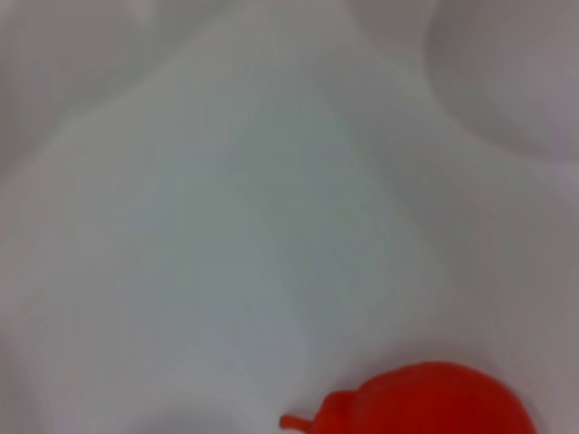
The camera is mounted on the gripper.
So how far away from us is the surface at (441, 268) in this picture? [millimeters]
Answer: approx. 258 millimeters
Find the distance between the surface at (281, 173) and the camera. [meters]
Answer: approx. 0.287 meters
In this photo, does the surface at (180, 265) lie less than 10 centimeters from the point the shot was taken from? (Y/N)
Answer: N
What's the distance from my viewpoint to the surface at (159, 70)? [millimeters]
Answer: approx. 317 millimeters
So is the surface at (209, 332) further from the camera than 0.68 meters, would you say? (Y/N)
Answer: N
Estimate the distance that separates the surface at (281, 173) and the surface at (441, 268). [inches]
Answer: approx. 3.7 inches
